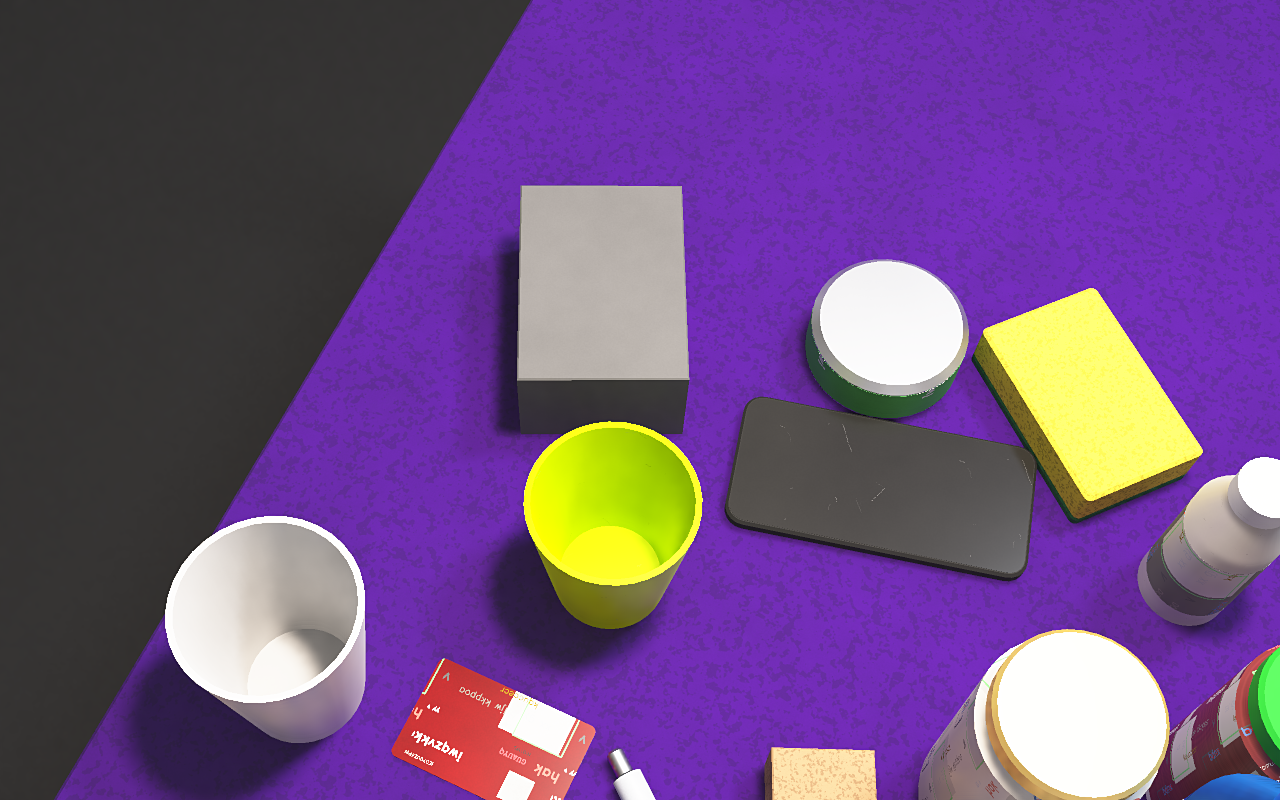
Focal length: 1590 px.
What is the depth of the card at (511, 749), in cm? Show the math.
Physical size ≈ 8.6 cm
Edges: (415, 705), (573, 778)
Size in the image = sqrt((573 - 415)^2 + (778 - 705)^2) = 174 px
Distance from the camera = focal length * physical size / size in the image = 1590 * 8.6 / 174 = 78.6 cm
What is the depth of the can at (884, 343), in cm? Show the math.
Physical size ≈ 8.8 cm
Edges: (864, 414), (909, 263)
Size in the image = sqrt((909 - 864)^2 + (414 - 263)^2) = 158 px
Distance from the camera = focal length * physical size / size in the image = 1590 * 8.8 / 158 = 88.6 cm
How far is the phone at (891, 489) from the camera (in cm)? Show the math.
Physical size ≈ 15.8 cm
Edges: (734, 458), (1031, 517)
Size in the image = sqrt((1031 - 734)^2 + (517 - 458)^2) = 303 px
Distance from the camera = focal length * physical size / size in the image = 1590 * 15.8 / 303 = 82.9 cm
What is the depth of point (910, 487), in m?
0.836
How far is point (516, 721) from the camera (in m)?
0.778
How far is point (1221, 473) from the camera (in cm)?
85.5
